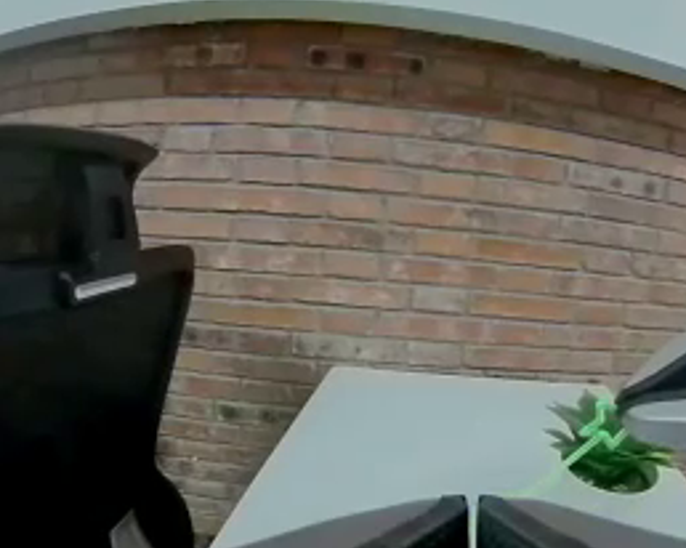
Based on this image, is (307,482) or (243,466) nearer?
(307,482)

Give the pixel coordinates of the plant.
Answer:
[610,450]

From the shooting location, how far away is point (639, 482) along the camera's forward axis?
301 millimetres

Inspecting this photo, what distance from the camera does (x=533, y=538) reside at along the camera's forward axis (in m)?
0.074

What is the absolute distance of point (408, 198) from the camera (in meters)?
0.798

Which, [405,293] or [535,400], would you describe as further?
[405,293]

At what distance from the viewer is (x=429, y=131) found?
77.1 cm

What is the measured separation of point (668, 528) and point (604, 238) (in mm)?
602

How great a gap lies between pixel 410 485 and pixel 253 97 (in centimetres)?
77.2

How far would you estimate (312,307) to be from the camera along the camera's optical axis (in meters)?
0.867

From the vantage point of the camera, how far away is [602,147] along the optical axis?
2.320 ft

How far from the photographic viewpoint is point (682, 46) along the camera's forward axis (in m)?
0.524

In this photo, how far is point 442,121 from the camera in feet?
2.502

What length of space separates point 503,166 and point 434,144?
147 millimetres

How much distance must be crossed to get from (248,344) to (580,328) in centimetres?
74.2

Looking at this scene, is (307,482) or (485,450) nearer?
(307,482)

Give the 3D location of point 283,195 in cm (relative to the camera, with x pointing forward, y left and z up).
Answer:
(84.2, 12.4, 15.9)

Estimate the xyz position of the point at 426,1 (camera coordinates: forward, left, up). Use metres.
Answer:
(0.610, -0.117, 0.469)
